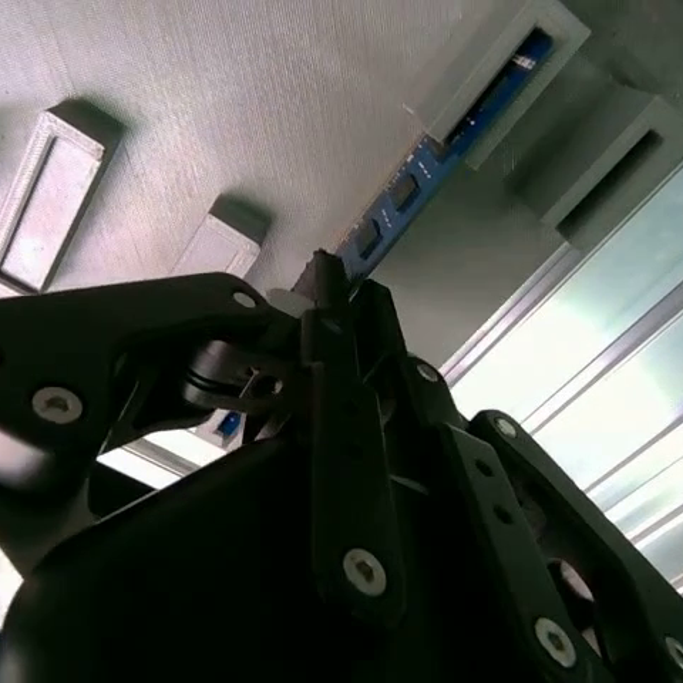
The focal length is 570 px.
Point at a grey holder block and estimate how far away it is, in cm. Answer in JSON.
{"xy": [621, 152], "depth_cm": 12.7}
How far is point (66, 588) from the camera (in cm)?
5.7
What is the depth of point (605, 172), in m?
0.130
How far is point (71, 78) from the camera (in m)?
0.145
